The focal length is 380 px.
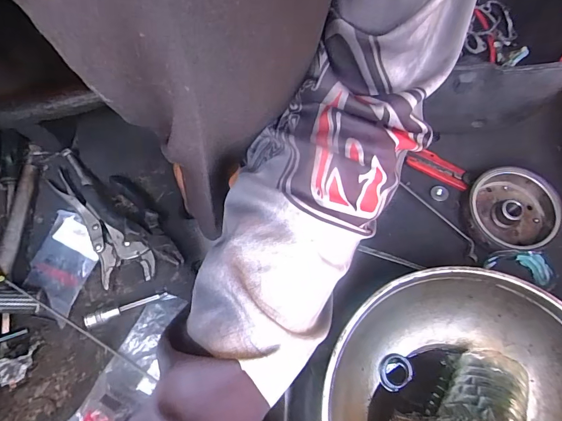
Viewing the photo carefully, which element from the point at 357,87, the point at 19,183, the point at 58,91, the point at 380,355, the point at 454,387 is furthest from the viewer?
the point at 19,183

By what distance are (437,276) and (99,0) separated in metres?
0.329

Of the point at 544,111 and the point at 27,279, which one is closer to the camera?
the point at 544,111

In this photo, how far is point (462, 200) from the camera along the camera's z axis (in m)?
0.489

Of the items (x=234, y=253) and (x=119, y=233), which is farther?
(x=119, y=233)

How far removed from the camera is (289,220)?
0.195 m

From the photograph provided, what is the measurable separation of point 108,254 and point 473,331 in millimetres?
449

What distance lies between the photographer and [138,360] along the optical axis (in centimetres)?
45.0

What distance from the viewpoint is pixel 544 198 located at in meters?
0.448

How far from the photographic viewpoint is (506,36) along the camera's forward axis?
59.2 cm

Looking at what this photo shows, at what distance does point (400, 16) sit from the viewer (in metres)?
0.189

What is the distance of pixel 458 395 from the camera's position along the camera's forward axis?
34.9 centimetres

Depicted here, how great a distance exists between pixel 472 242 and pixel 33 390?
546mm

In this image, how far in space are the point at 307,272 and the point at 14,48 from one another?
0.382m

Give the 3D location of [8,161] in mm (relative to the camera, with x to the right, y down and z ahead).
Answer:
(-394, -71, 582)

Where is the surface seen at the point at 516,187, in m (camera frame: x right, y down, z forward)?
(0.296, -0.030, 0.460)

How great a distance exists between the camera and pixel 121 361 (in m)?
0.449

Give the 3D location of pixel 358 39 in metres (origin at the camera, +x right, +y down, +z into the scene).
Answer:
(0.039, -0.086, 0.189)

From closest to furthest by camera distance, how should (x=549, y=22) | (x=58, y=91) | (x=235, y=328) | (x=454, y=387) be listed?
(x=235, y=328)
(x=454, y=387)
(x=58, y=91)
(x=549, y=22)

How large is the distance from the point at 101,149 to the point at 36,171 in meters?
0.098

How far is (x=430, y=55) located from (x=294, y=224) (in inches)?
5.35

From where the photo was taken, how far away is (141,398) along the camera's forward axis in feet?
1.397

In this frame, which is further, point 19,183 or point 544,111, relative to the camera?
point 19,183
